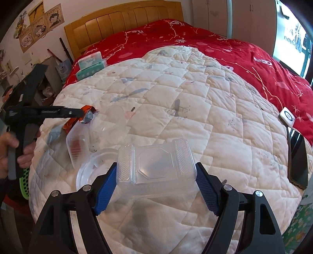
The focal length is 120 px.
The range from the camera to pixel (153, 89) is 29cm.
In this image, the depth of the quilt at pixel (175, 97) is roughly 26cm.
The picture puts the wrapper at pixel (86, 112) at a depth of 24cm.
